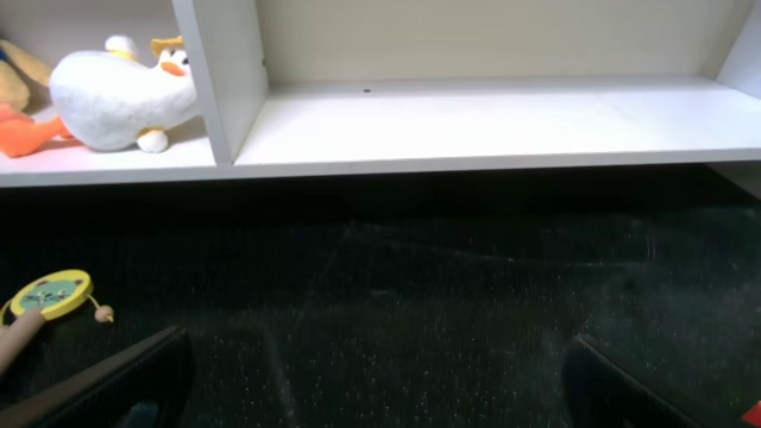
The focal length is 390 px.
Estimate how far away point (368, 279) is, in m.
0.32
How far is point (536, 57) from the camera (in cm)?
44.4
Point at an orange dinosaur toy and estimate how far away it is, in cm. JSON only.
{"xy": [25, 134], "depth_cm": 30.3}
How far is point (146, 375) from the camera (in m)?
0.08
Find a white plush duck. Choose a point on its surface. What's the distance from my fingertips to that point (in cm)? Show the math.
Where the fingertips would meet: at (379, 337), depth: about 9.9 cm
White plush duck: at (123, 101), depth: about 28.7 cm
Ahead = object depth - fingertip depth = 28.7 - 9.9 = 18.8 cm
Right of the fingertips: about -19.0 cm
Down from the fingertips: about -11.7 cm
Distance = sqrt(ahead^2 + right^2 + down^2) = sqrt(18.8^2 + (-19.0)^2 + (-11.7)^2) = 29.2 cm
